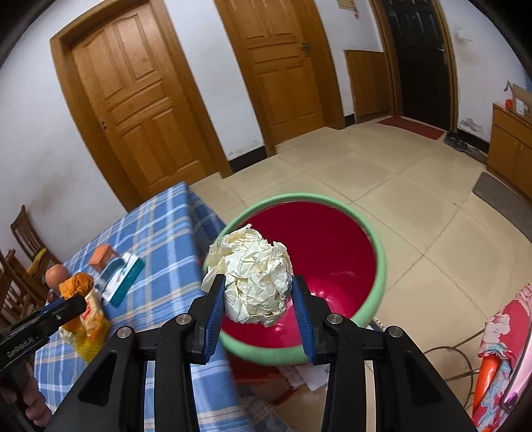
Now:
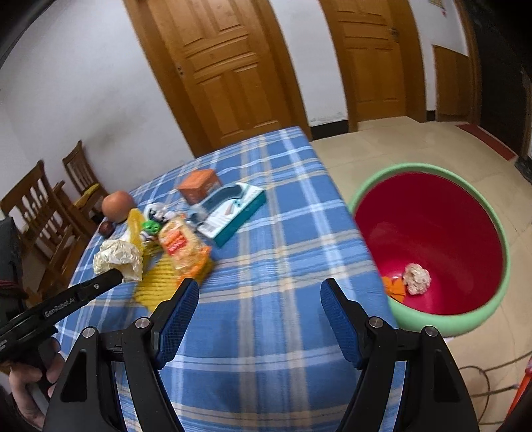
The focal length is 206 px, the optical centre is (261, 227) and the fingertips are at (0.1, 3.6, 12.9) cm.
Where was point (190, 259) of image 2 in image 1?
[93, 322]
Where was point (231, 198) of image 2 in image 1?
[120, 268]
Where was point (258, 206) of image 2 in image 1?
[139, 271]
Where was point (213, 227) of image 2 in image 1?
[110, 293]
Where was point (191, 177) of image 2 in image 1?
[95, 253]
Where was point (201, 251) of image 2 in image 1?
[99, 317]
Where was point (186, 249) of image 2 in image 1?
[90, 315]
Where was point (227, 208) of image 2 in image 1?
[117, 276]
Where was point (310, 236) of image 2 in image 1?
[166, 292]
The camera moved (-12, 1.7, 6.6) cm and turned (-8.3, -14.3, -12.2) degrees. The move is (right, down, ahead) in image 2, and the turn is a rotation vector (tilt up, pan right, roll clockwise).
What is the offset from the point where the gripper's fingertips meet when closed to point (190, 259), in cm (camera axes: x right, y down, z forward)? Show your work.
Same point in image 1: (93, 322)
Lens distortion: too large to triangulate
Depth by eye ≈ 19.2 cm
Right of the camera ≈ -7.0 cm
Down from the camera ≈ 3.1 cm
Offset = (right, down, depth) - fingertips = (-7.0, 3.1, 19.2) - (0.1, 3.6, 12.9) = (-7.1, -0.5, 6.3) cm
Would closing now pinch that exact spot? no
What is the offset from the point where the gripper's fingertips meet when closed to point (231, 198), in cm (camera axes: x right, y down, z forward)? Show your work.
Same point in image 1: (120, 268)
Lens distortion: too large to triangulate
Depth by eye ≈ 25.3 cm
Right of the camera = (x - centre x) * depth / focal length = (231 - 261) * 25.3 / 206 = -3.7 cm
Down from the camera = (y - centre y) * depth / focal length = (198 - 227) * 25.3 / 206 = -3.6 cm
Offset = (right, down, depth) - fingertips = (-3.7, -3.6, 25.3) - (0.1, 3.6, 12.9) = (-3.8, -7.2, 12.4) cm
Would closing now pinch that exact spot? no
